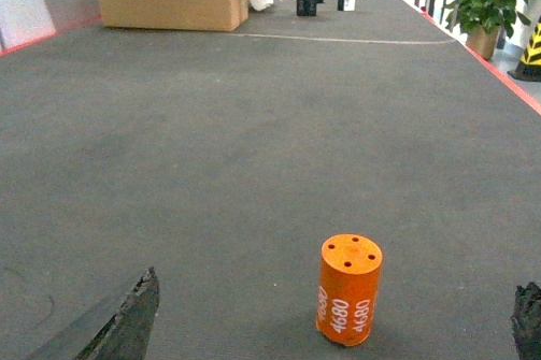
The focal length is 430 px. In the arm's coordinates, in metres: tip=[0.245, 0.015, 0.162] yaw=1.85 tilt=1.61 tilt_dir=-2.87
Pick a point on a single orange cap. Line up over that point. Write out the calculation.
Single orange cap: at (349, 289)
Spot straight below the gripper: below the picture
Error right in the picture ≈ 0.039 m
Error up in the picture ≈ 0.157 m
Picture right, in the arm's axes = (cos(yaw), sin(yaw)) = (cos(1.85), sin(1.85)) = (-0.276, 0.961)
Picture up, in the arm's axes = (-sin(yaw), cos(yaw)) = (-0.961, -0.276)
Move = error right × picture right + error up × picture up = 0.039 × (-0.276, 0.961) + 0.157 × (-0.961, -0.276) = (-0.162, -0.006) m
New position = tip + move = (0.245, 0.015) + (-0.162, -0.006) = (0.083, 0.009) m
Length of the move = √((-0.162)² + (-0.006)²) = 0.162 m
Lined up before moving (within 0.02 m)? 0.162 ≥ 0.02, so no
